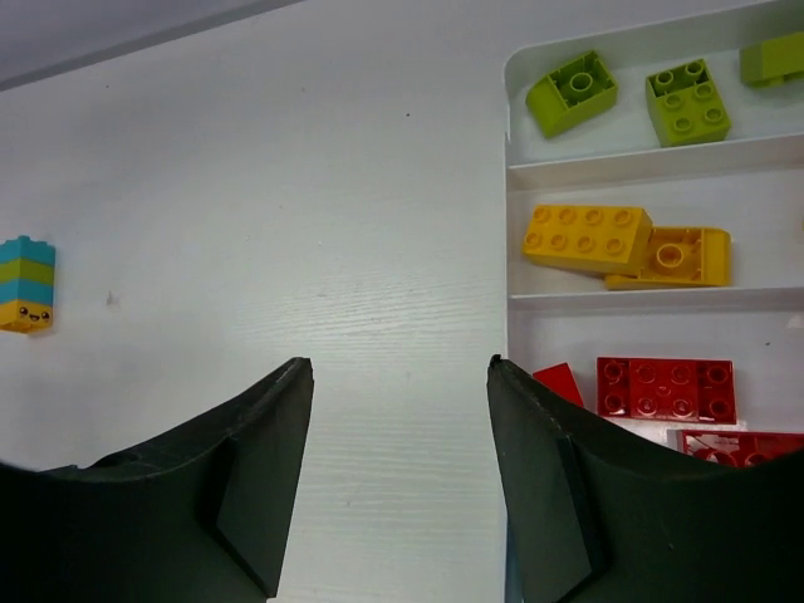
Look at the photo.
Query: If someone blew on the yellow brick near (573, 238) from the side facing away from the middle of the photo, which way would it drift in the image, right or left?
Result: left
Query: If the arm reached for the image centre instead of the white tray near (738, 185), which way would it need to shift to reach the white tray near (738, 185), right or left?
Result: right
